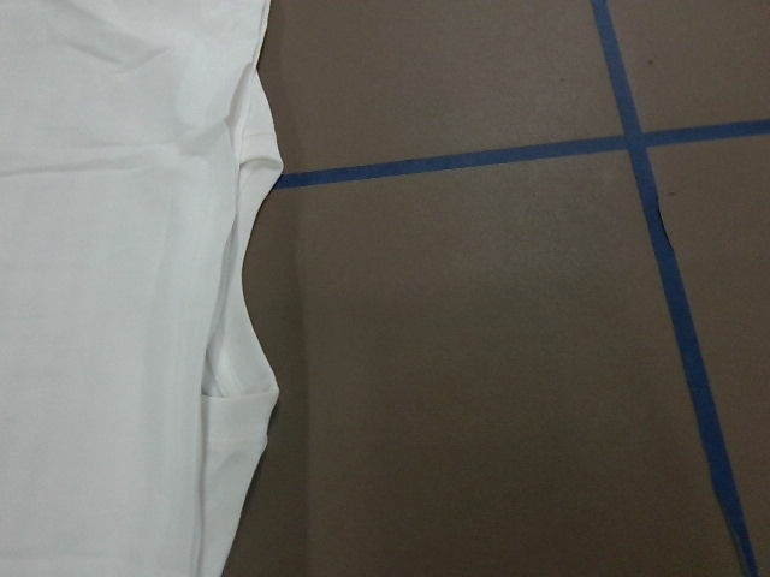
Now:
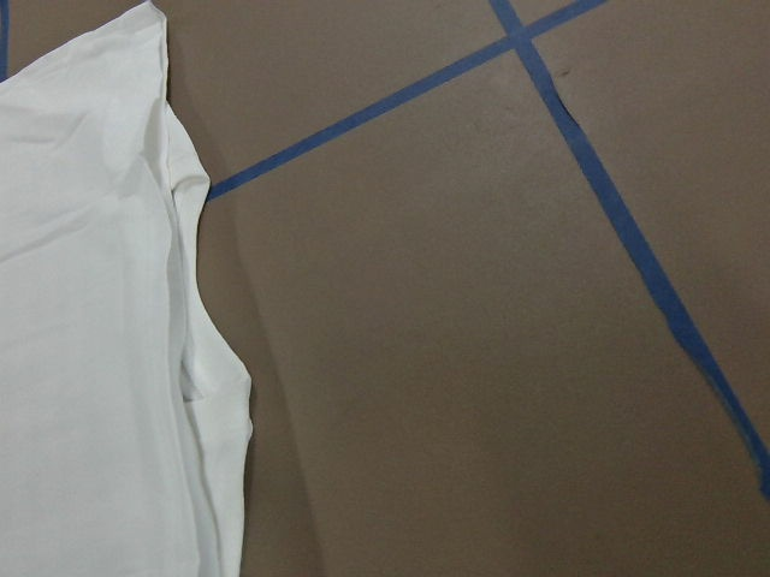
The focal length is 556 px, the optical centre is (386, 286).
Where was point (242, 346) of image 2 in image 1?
[276, 353]
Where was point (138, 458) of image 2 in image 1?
[135, 436]
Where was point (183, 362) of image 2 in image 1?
[208, 350]
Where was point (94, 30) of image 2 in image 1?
out of view
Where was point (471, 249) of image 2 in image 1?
[537, 334]
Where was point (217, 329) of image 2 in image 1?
[253, 327]
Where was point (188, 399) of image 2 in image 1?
[205, 393]
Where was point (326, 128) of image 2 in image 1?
[419, 158]
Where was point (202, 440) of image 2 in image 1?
[212, 440]
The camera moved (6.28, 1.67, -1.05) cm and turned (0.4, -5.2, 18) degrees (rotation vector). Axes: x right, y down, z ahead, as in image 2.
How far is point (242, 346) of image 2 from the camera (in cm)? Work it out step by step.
Match in image 1: (276, 353)
Lens distortion: small
Corrected for the turn = (276, 353) rotated by (-0.4, 5.2, -18) degrees = (353, 379)
Shift in x = 353 - 242 = 111 px
Pixels from centre = 353 - 386 = -33 px
Depth = (focal length × move right - pixels from centre × move ahead) / shift = (556 × 6.28 - (-33) × (-1.05)) / 111 = (3491.68 - 34.65) / 111 = 3457.03 / 111 = 31.1 cm
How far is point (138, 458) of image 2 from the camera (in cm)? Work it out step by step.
Match in image 1: (135, 436)
Lens distortion: small
Corrected for the turn = (135, 436) rotated by (-0.4, 5.2, -18) degrees = (249, 496)
Shift in x = 249 - 138 = 111 px
Pixels from centre = 249 - 386 = -137 px
Depth = (focal length × move right - pixels from centre × move ahead) / shift = (556 × 6.28 - (-137) × (-1.05)) / 111 = (3491.68 - 143.85) / 111 = 3347.83 / 111 = 30.2 cm
